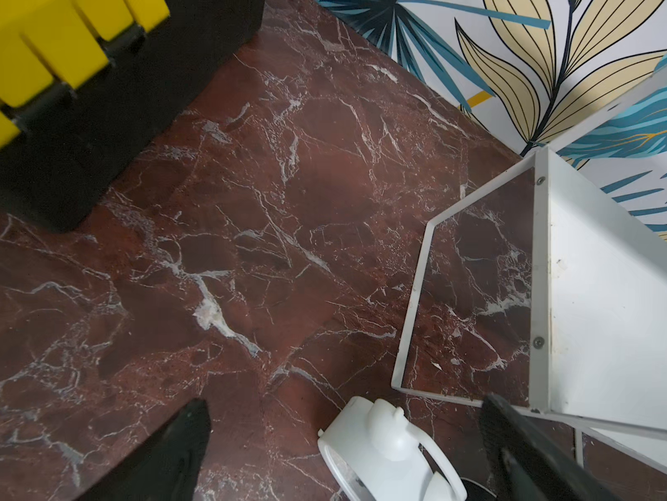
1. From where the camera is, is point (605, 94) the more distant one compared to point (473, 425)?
yes
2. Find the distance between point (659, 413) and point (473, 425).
0.167 m
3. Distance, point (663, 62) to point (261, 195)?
0.583 m
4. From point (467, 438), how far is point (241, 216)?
0.333 m
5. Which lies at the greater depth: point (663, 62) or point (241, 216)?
point (663, 62)
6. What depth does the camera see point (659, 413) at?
0.182 m
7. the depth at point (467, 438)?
0.306 m
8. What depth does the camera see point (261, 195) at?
0.306 m
